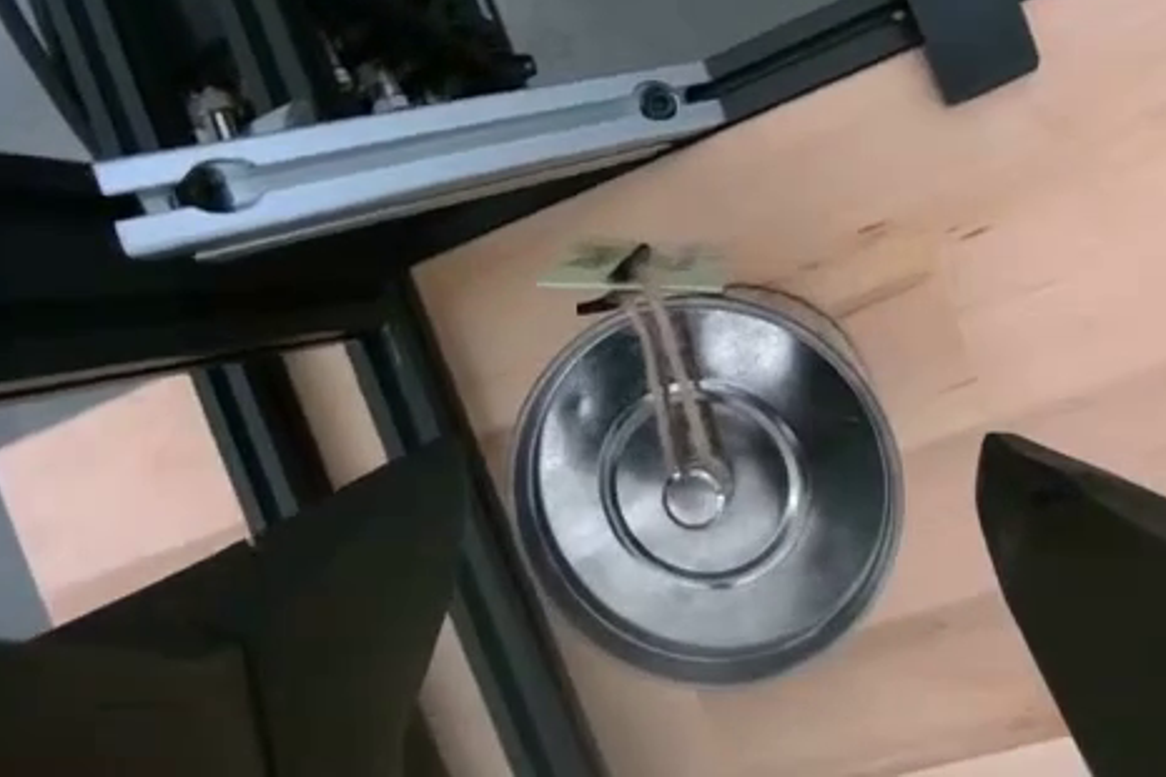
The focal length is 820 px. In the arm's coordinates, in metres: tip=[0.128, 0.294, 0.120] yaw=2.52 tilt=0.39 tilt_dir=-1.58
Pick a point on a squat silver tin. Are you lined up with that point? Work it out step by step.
Squat silver tin: at (708, 477)
Where the gripper would land: (762, 420)
Error right in the image ≈ -0.009 m
Error up in the image ≈ -0.010 m
Image right, in the arm's axes = (cos(yaw), sin(yaw)) = (cos(2.52), sin(2.52)) = (-0.813, 0.582)
Image up, in the arm's axes = (-sin(yaw), cos(yaw)) = (-0.582, -0.813)
Move = error right × image right + error up × image up = -0.009 × (-0.813, 0.582) + (-0.010) × (-0.582, -0.813) = (0.013, 0.003) m
Goal = tip + move = (0.128, 0.294) + (0.013, 0.003) = (0.141, 0.297) m
Length of the move = √(0.013² + 0.003²) = 0.013 m
Lined up (within 0.02 m)? 0.013 < 0.02, so yes
